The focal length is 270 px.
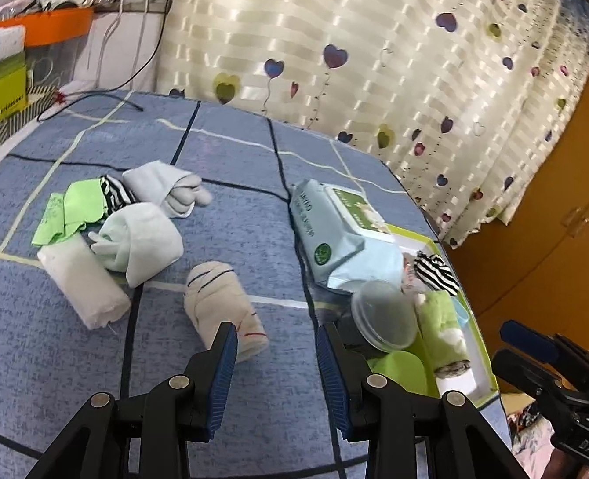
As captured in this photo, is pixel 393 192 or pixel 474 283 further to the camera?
pixel 474 283

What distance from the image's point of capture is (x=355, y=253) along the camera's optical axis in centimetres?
25.9

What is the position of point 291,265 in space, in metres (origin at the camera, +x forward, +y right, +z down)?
(0.290, -0.003, 0.028)

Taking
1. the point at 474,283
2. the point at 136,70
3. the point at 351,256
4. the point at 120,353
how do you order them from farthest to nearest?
1. the point at 474,283
2. the point at 136,70
3. the point at 351,256
4. the point at 120,353

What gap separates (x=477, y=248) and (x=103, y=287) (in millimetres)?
1254

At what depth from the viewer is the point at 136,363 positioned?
0.156m

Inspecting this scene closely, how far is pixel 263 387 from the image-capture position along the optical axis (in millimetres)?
188

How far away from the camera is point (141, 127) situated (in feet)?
1.184

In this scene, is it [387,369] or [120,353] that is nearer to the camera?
[120,353]

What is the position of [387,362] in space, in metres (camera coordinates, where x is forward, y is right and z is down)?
(0.185, 0.074, 0.093)

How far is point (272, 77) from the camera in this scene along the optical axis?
526 millimetres

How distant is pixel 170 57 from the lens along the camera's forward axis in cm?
42.9

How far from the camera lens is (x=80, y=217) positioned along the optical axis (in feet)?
0.615

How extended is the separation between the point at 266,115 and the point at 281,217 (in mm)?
378

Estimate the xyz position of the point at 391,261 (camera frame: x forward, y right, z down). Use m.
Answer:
(0.279, 0.105, 0.023)

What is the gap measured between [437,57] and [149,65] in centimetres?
73.0

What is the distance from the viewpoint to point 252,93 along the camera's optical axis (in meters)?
0.547

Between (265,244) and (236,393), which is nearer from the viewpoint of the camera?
(236,393)

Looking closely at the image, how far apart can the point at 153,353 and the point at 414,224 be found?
0.498 metres

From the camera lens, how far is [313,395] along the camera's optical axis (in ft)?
0.655

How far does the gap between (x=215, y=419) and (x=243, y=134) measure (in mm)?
482

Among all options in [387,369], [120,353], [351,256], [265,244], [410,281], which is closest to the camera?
[120,353]

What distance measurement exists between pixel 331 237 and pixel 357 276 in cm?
5.0
